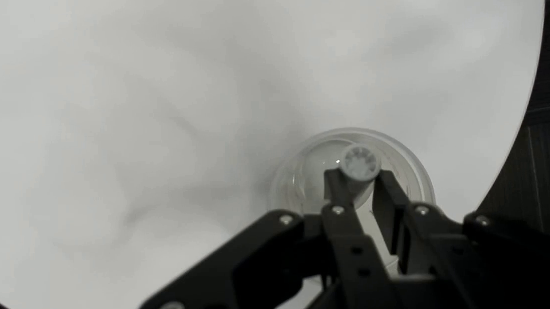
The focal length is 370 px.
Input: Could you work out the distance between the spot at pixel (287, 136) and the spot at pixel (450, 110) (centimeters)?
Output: 14cm
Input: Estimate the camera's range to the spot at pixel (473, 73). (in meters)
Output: 0.29m
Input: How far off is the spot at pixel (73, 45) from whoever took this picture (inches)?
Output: 12in
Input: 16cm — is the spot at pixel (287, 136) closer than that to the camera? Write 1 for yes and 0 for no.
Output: 0
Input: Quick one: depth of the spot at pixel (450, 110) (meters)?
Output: 0.30m
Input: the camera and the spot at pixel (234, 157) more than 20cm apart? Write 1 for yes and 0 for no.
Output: 1
